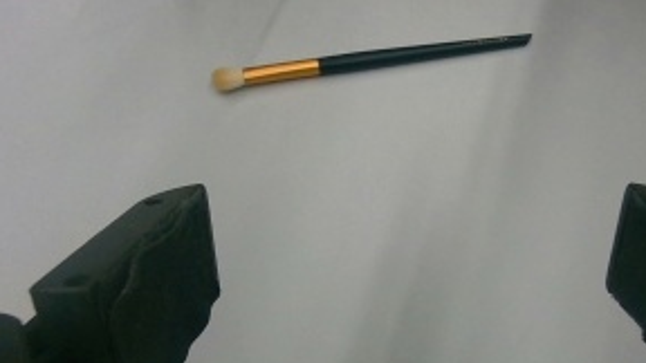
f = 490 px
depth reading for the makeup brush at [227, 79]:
21.6 centimeters.
